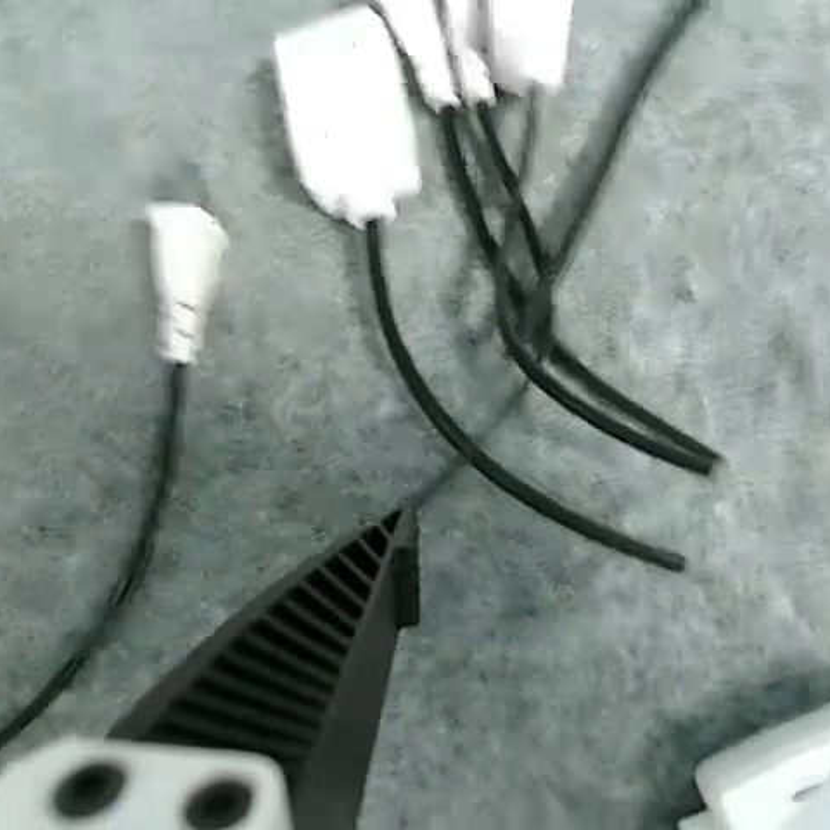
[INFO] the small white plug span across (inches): 0.7
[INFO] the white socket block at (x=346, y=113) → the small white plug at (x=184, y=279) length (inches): 2.3
